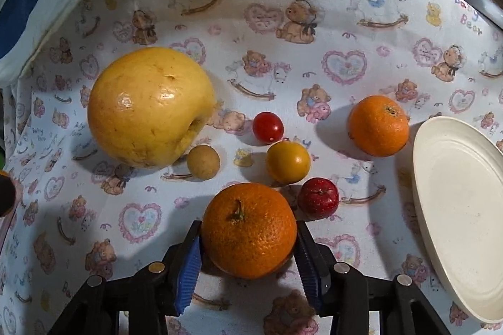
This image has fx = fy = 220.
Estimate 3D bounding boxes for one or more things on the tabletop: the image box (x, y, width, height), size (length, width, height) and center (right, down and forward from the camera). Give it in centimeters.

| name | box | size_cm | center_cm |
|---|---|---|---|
| yellow cherry tomato | [266, 141, 44, 44] | [2.6, 2.3, 2.5] | [2.3, 0.1, 14.2] |
| brown longan | [186, 145, 34, 35] | [2.1, 1.8, 2.0] | [-3.3, -0.2, 15.1] |

